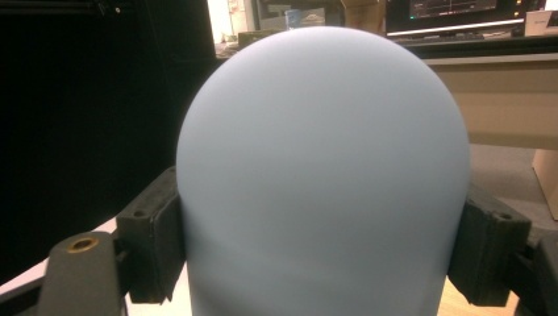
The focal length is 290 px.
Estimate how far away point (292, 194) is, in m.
0.065
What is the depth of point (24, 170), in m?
0.921
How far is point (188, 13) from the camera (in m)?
1.163
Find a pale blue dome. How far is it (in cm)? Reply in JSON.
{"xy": [323, 171], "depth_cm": 6.3}
